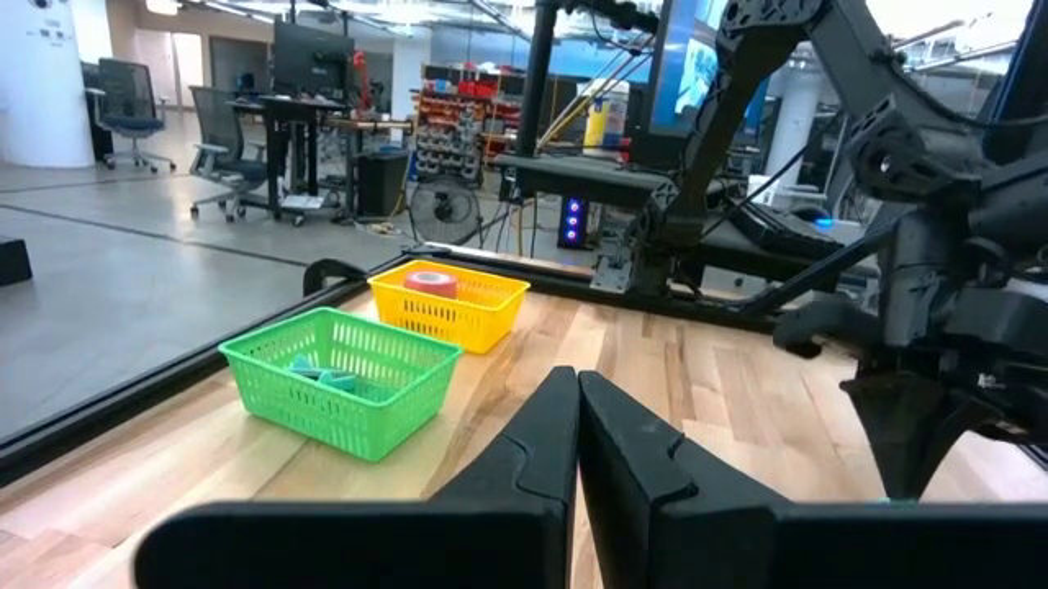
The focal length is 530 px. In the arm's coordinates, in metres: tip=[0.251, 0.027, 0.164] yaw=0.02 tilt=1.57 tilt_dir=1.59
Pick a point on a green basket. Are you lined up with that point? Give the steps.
Green basket: pixel (398, 360)
Where the gripper would land if lowered vertically: below the picture
Offset right in the picture ≈ -0.120 m
Offset up in the picture ≈ 0.372 m
Picture right, in the arm's axes = (cos(yaw), sin(yaw)) = (cos(0.02), sin(0.02)) = (1.000, 0.020)
Picture up, in the arm's axes = (-sin(yaw), cos(yaw)) = (-0.020, 1.000)
Move = offset right × picture right + offset up × picture up = -0.120 × (1.000, 0.020) + 0.372 × (-0.020, 1.000) = (-0.127, 0.370) m
Goal = tip + move = (0.251, 0.027) + (-0.127, 0.370) = (0.124, 0.397) m
Distance to move = √((-0.127)² + 0.370²) = 0.391 m
Lined up (within 0.02 m)? 0.391 ≥ 0.02, so no
